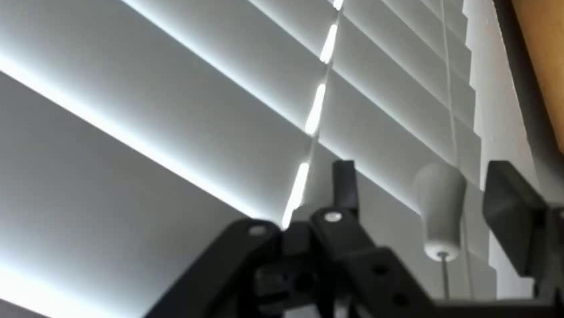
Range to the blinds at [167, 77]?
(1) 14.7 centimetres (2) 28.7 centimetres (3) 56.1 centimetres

1

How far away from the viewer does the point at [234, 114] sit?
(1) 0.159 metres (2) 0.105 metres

1

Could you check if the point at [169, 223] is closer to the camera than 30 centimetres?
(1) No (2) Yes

2

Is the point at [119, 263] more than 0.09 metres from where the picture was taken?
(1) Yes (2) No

1

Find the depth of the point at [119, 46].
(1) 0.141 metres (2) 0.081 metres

1

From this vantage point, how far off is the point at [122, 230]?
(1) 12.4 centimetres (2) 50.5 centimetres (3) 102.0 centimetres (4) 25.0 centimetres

1

